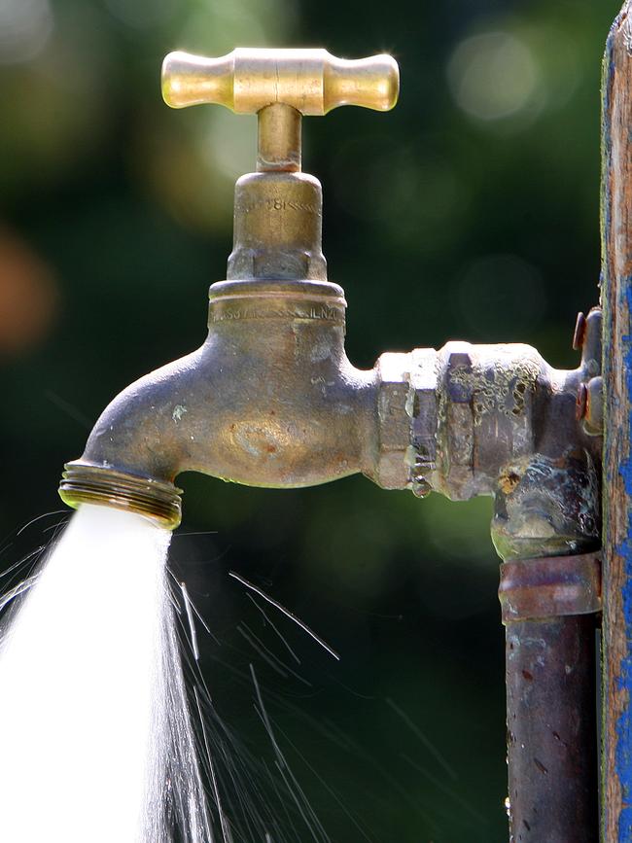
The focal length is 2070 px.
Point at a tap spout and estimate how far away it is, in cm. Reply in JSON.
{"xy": [238, 404], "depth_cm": 46.5}
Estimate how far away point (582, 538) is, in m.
0.44
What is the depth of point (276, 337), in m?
0.47
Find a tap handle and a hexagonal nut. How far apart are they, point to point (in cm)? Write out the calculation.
Tap handle: at (279, 80), depth ≈ 46.5 cm
Hexagonal nut: at (457, 420), depth ≈ 44.7 cm
Difference in the image plane ≈ 8.6 cm
Depth difference = 46.5 − 44.7 = 1.8 cm
Straight-line distance = √(difference in the image plane² + depth difference²) = √(8.6² + 1.8²) = 8.8 cm
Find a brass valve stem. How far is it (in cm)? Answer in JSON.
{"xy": [278, 139], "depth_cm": 47.5}
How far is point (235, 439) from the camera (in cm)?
46.3
